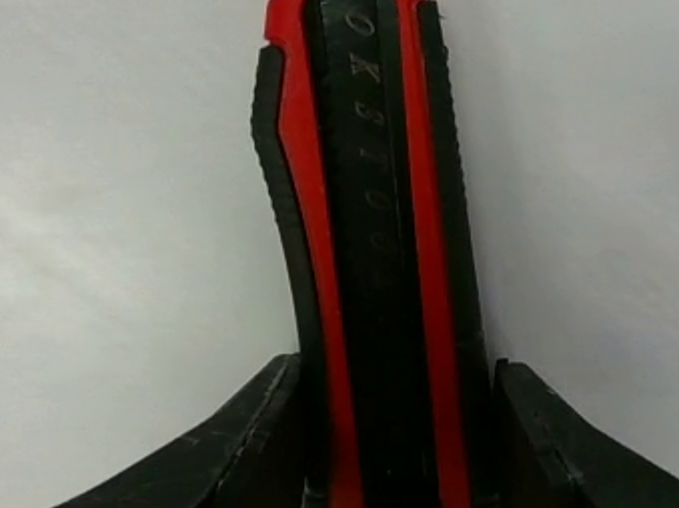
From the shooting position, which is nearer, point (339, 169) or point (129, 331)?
point (339, 169)

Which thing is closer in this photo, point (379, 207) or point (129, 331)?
point (379, 207)

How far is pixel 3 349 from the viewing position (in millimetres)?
156

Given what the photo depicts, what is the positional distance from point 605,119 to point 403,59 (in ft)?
0.125

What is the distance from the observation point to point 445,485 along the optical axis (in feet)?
0.437

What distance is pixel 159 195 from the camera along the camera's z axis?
14.6 cm

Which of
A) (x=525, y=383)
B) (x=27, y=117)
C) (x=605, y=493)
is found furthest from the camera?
(x=27, y=117)

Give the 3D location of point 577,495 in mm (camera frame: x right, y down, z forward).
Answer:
(25, 25, 79)

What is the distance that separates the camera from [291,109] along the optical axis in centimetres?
12.6

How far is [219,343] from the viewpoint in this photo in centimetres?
15.1

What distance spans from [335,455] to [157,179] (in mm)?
58

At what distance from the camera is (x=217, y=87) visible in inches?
5.51

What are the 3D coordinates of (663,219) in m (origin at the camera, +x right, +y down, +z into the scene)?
(0.058, -0.006, 0.138)

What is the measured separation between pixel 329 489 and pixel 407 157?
0.058 meters

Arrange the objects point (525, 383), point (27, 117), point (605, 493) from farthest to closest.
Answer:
point (27, 117)
point (525, 383)
point (605, 493)

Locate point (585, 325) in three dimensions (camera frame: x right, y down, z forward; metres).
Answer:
(0.046, 0.013, 0.144)

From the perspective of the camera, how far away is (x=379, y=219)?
129 millimetres

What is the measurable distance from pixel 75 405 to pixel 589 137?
11.0cm

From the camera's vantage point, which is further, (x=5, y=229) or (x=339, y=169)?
(x=5, y=229)

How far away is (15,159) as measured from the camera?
14.6cm

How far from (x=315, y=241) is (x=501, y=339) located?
4.2cm

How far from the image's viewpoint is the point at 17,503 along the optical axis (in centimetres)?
16.4
